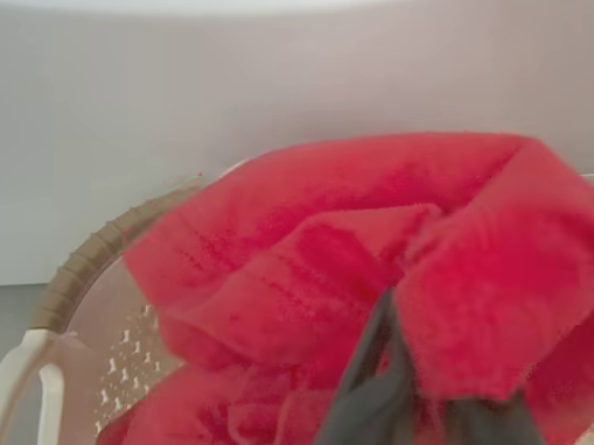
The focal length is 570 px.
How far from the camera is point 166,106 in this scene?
0.705 feet

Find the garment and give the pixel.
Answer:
[403,269]

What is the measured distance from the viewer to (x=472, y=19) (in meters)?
0.18

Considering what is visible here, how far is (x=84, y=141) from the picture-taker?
0.23 meters

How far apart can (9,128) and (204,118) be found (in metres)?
0.07

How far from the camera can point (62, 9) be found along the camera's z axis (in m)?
0.18

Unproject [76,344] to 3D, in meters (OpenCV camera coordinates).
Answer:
(-0.090, 0.052, 0.261)

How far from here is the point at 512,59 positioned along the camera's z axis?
7.65 inches

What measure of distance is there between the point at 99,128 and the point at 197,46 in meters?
0.06

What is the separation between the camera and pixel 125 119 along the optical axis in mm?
222

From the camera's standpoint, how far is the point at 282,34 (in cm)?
18.4

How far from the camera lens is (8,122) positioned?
0.724 feet

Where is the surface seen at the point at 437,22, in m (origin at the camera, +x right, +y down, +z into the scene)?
(0.045, -0.064, 0.179)

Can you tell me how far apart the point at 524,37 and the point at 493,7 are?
20mm
